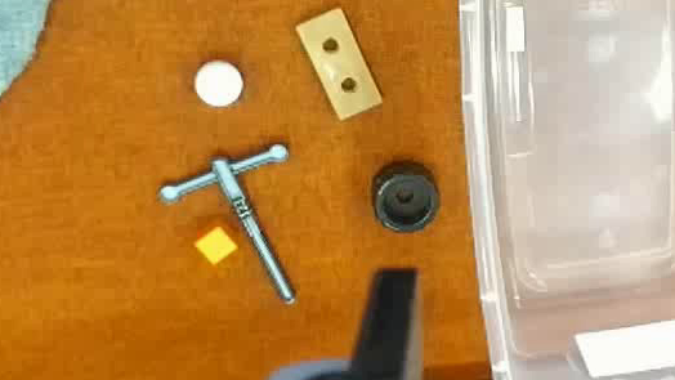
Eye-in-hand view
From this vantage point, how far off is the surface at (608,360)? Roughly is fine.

Maybe 78cm.

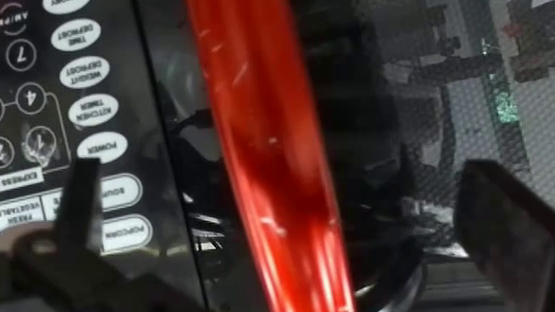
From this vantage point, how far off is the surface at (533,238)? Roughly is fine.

Maybe 14cm.

